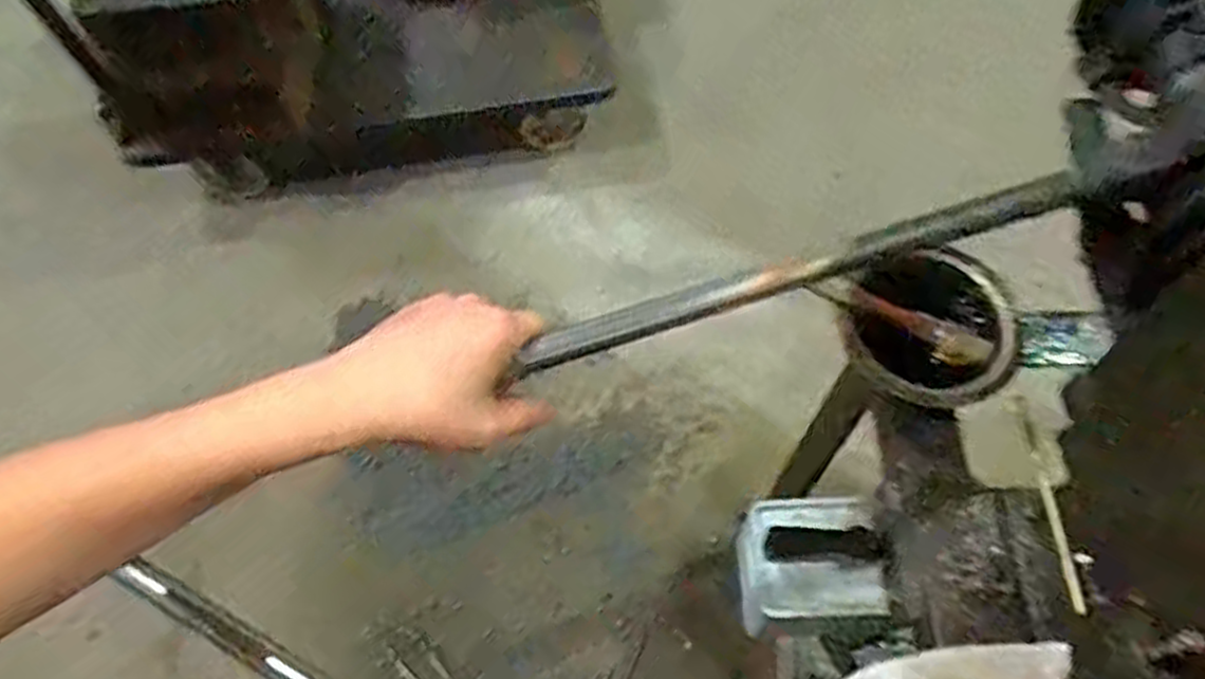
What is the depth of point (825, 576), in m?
0.596
